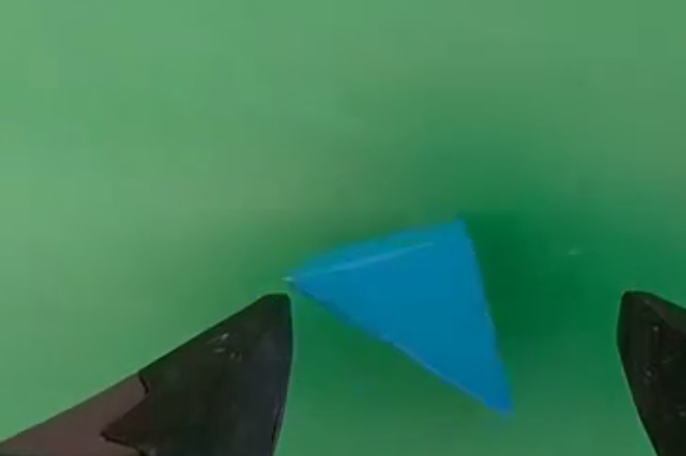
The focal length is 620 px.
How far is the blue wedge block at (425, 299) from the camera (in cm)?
10.3
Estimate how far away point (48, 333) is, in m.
0.13
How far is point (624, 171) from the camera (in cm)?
11.8
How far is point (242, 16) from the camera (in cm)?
11.9
